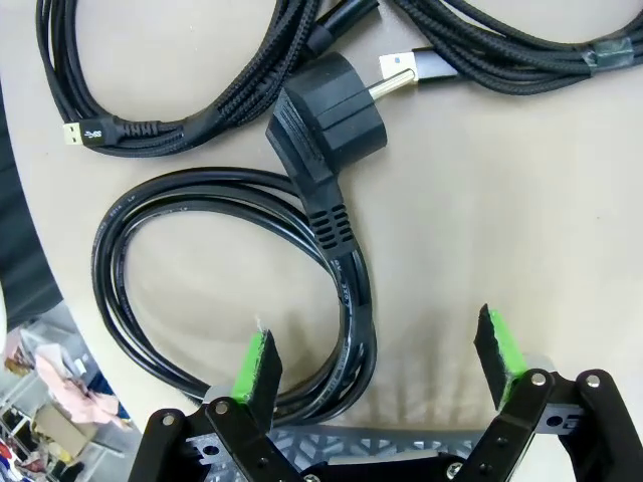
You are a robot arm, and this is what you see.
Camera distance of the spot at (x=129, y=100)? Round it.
I'd say 16 centimeters.
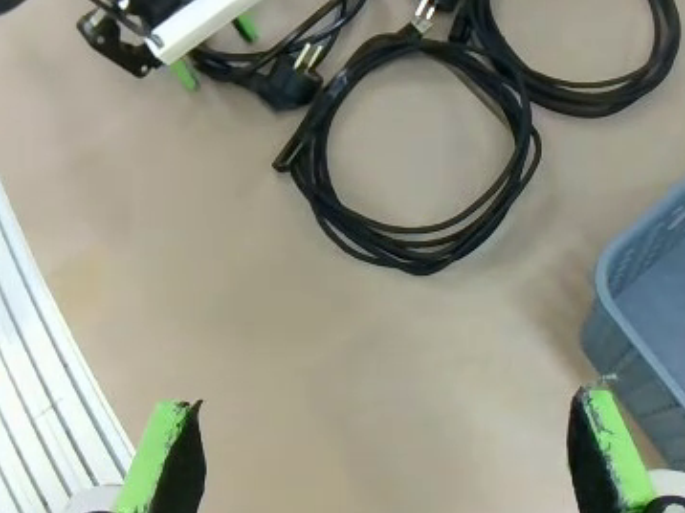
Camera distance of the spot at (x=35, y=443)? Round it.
I'd say 60 centimeters.
